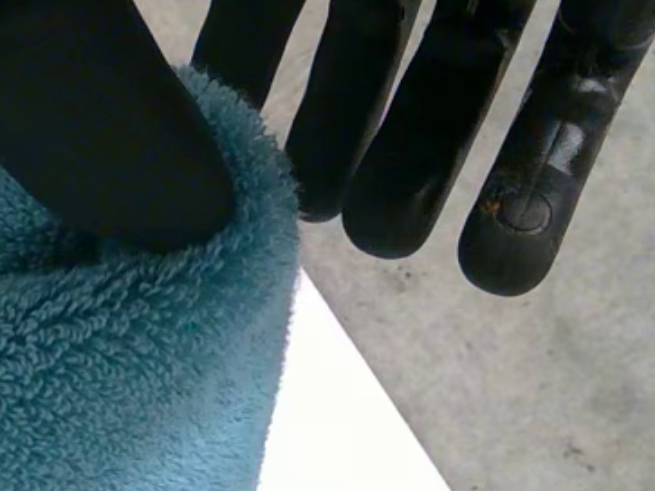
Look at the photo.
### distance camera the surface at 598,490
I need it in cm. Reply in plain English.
The z-distance from the camera to the surface at 598,490 is 59.5 cm.

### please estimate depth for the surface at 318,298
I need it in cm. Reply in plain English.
The distance from the camera to the surface at 318,298 is 63.8 cm.

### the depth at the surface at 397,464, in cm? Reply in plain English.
The range from the camera to the surface at 397,464 is 57.3 cm.

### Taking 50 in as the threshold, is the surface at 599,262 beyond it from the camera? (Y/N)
N.

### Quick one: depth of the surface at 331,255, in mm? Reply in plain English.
The camera sees the surface at 331,255 at a depth of 659 mm.

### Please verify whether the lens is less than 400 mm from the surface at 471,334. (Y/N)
N.

